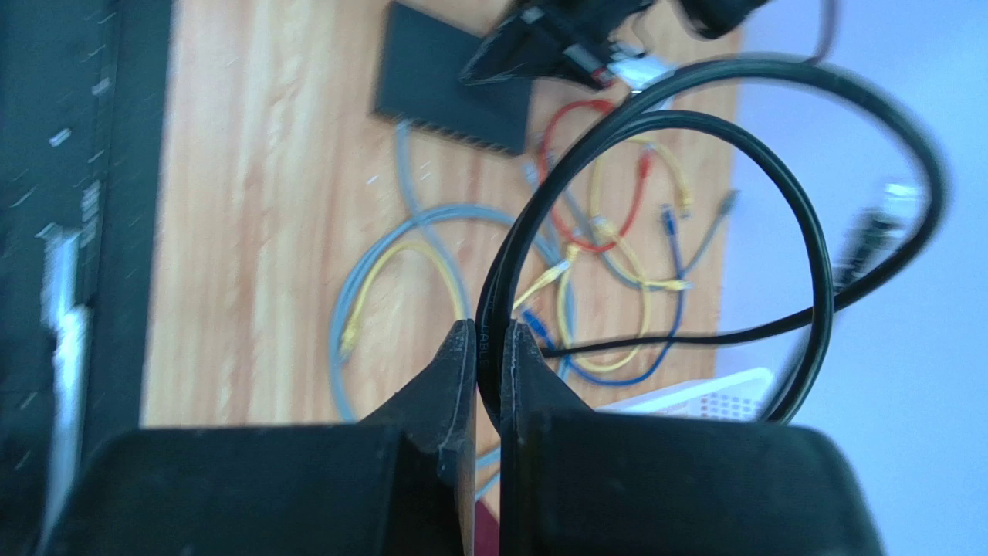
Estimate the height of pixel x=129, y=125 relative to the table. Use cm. It's 0.0 cm up.
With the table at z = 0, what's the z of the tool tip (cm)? I'd estimate 31.3 cm.
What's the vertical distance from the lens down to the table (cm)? It's 44.1 cm up.
